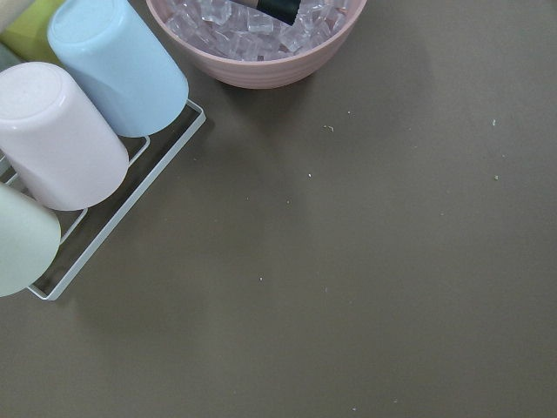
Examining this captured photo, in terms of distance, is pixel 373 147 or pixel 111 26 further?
pixel 373 147

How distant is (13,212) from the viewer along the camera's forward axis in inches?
10.27

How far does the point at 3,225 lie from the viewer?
253mm

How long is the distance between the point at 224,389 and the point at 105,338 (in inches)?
4.51

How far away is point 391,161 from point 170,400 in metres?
0.296

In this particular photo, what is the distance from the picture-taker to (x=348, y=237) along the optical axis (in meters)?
0.379

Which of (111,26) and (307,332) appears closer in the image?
(111,26)

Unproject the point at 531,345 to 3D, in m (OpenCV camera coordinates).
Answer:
(0.220, 0.117, 0.351)

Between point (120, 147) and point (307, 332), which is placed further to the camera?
point (307, 332)

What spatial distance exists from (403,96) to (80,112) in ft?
1.008

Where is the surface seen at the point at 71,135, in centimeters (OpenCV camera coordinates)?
(-13.1, -4.8, 25.6)

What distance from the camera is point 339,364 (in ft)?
1.143

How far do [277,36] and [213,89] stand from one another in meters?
0.087

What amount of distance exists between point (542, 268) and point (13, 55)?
478mm

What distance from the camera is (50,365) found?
0.351 metres

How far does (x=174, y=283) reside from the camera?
1.210 ft

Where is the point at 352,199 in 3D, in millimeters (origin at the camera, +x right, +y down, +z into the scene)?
(70, -11, 389)

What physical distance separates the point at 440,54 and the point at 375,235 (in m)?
0.214

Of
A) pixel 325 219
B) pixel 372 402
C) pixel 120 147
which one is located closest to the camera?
pixel 120 147

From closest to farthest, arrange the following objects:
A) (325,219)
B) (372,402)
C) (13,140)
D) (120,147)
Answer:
(13,140)
(120,147)
(372,402)
(325,219)

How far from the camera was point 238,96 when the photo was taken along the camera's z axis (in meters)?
0.421

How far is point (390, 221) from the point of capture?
0.382m

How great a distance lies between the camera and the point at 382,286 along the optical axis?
36.6cm
